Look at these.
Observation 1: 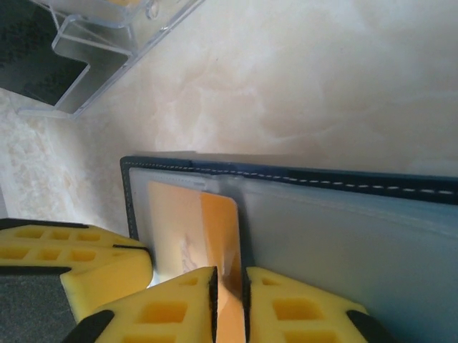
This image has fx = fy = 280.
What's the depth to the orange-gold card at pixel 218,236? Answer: Estimated at 9.7 centimeters.
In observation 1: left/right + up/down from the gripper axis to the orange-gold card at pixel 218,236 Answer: The offset is 0.4 centimeters left and 1.1 centimeters up.
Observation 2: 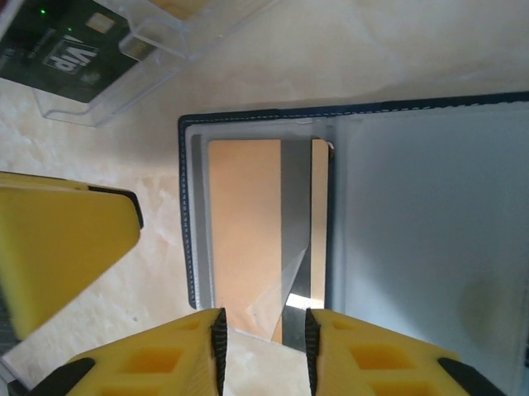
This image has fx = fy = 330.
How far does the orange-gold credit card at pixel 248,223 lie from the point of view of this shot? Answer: That's 13.9 centimeters.
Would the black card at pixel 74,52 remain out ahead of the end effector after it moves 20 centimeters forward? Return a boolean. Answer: False
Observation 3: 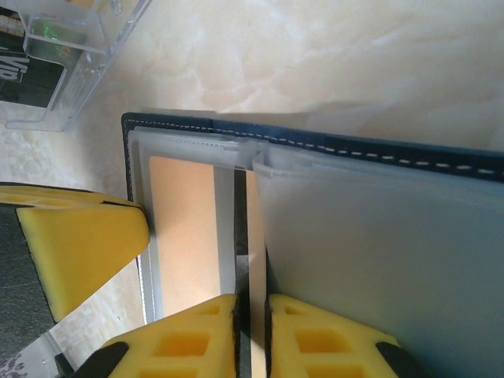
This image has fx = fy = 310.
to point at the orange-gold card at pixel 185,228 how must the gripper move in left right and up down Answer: Move 2.5 centimeters left and 1.2 centimeters up to align with the orange-gold card at pixel 185,228.
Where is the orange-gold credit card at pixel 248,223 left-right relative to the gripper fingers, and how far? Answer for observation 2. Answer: Something like 0.7 centimeters left.
